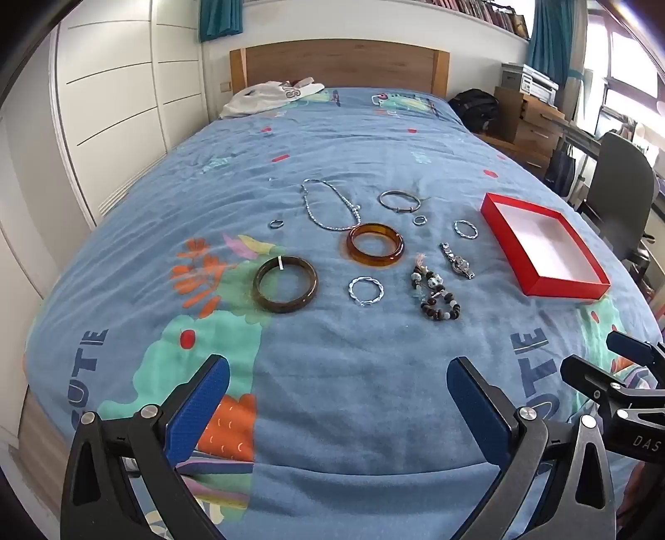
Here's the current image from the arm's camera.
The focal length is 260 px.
Q: What distance is the spot at pixel (309, 443) from the camera at? Tell me briefly.
A: Maybe 17.7 cm.
Q: So how far away from us is the spot at pixel (139, 264) in this picture? Tell me briefly.
A: That's 31.2 cm.
Q: What's the depth to the spot at pixel (150, 348)? Tell me briefly.
A: Somewhere near 22.6 cm.
Q: The spot at pixel (237, 434) is how far from the camera? Tell me briefly.
A: The spot at pixel (237, 434) sits about 17.8 cm away.
Q: At what distance from the camera does the spot at pixel (181, 96) appear? Tell me briefly.
A: 108.8 cm from the camera.
Q: Length of the straight line joining the spot at pixel (237, 434) and the spot at pixel (248, 221)? Tell me briefly.
A: It's about 29.2 cm.
Q: Say which is more distant from the camera: the spot at pixel (363, 107) or the spot at pixel (248, 221). Tell me briefly.
A: The spot at pixel (363, 107) is the more distant one.
